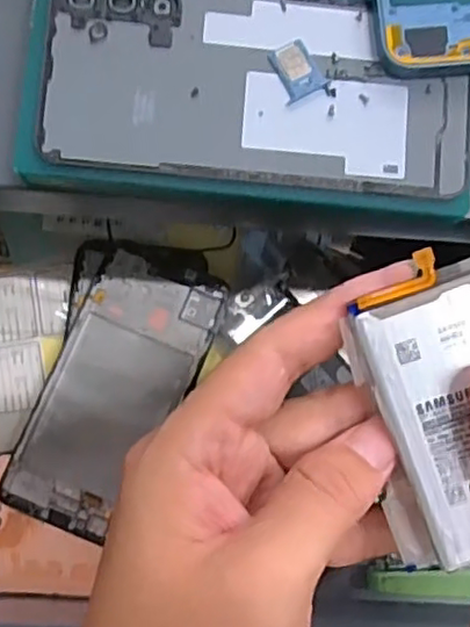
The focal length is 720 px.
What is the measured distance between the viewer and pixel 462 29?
10.30 inches

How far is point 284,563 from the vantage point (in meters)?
0.18

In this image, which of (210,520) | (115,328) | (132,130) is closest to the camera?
(210,520)

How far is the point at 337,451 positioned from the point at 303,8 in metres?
0.16

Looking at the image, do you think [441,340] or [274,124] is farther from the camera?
[274,124]

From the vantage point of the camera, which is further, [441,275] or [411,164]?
[411,164]

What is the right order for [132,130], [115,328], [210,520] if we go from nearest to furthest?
[210,520]
[132,130]
[115,328]

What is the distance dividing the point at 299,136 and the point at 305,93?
0.02 meters

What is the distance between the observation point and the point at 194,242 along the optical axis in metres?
0.41

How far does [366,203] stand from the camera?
26.2 cm

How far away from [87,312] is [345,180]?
0.18m

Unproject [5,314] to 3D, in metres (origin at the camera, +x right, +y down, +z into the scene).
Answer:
(-0.132, 0.000, 0.412)

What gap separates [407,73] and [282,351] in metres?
0.12

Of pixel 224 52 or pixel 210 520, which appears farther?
pixel 224 52

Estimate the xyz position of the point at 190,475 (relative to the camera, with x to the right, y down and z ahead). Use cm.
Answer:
(-1.2, 4.5, 19.9)

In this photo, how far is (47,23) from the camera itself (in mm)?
261

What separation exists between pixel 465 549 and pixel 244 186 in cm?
14.2

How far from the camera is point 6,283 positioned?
0.41 meters

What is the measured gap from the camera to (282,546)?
0.598 ft

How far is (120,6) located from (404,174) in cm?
12.0

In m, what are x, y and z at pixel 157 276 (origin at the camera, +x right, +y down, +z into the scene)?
(-0.043, -0.020, 0.398)

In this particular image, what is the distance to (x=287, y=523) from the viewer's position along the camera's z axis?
18.6 centimetres

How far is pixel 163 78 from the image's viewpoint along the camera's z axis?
26.1 cm
